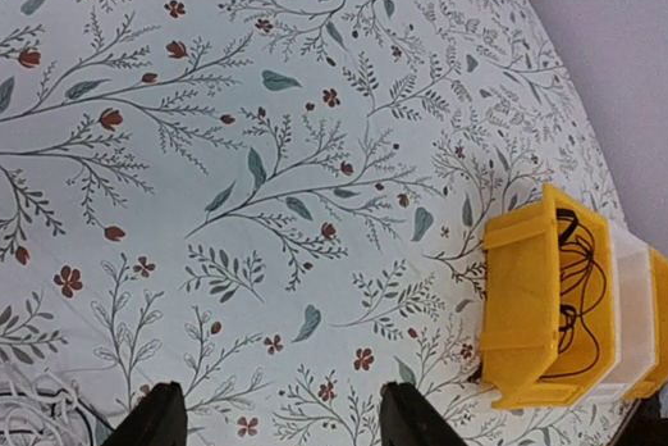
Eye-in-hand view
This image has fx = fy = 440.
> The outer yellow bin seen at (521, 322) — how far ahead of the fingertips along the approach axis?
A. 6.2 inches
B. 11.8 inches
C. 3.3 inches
A. 6.2 inches
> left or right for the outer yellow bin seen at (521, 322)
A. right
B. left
A. right
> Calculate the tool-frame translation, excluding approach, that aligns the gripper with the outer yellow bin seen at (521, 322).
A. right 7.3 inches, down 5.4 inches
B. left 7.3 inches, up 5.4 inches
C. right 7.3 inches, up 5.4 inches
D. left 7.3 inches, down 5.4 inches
A. right 7.3 inches, down 5.4 inches
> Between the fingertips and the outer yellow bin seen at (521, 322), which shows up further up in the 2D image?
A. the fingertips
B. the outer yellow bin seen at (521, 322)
B. the outer yellow bin seen at (521, 322)
